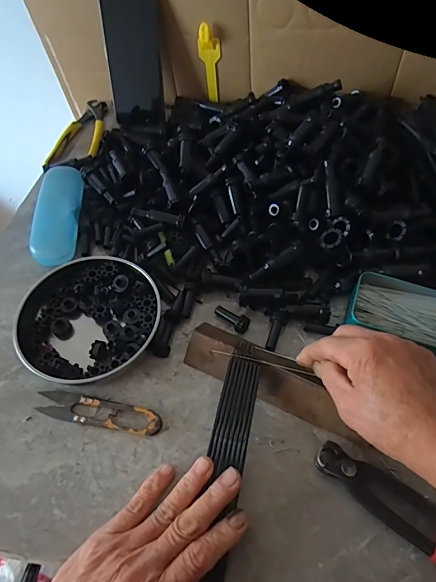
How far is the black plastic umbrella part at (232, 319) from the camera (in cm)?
39.0
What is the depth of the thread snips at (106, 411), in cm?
34.1
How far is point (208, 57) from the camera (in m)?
0.54
